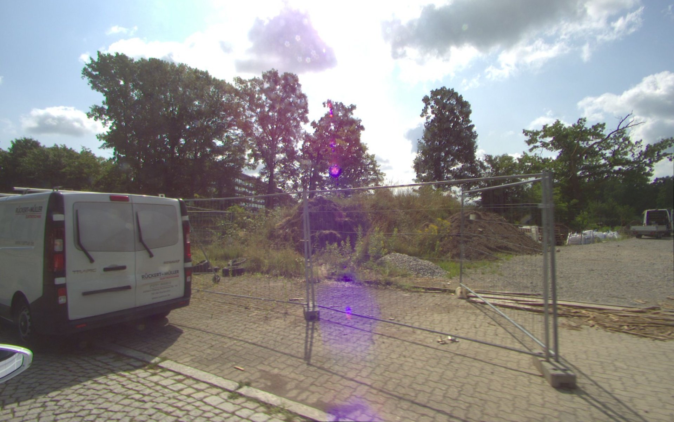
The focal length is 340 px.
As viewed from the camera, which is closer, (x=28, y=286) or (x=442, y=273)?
(x=28, y=286)

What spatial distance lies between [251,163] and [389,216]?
5599 cm

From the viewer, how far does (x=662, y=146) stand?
47459mm

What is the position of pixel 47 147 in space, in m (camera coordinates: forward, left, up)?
(68.94, 58.03, 13.35)

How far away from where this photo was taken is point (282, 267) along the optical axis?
9645mm

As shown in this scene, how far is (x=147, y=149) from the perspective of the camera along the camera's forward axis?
53327 mm

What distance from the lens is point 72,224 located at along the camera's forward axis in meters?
4.12

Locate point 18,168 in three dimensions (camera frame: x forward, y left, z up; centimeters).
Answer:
(6963, 6438, 950)

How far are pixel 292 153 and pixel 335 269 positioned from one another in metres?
49.1

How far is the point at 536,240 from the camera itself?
20.6 m

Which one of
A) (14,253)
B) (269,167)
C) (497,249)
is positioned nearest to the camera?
(14,253)

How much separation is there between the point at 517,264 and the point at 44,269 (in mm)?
12875

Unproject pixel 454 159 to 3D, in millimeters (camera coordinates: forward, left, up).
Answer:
(55359, -18708, 8933)

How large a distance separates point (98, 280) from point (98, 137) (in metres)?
70.5

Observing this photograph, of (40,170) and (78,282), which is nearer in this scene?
(78,282)

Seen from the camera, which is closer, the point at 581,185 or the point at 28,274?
the point at 28,274

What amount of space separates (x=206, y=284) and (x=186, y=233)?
140 inches

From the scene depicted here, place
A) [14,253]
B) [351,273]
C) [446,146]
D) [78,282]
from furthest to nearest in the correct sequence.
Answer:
1. [446,146]
2. [351,273]
3. [14,253]
4. [78,282]

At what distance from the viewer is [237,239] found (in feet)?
44.1

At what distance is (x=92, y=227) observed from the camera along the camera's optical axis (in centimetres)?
426

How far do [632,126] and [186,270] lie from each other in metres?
63.4

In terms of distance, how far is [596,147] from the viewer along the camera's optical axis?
178 ft

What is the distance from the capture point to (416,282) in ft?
27.7
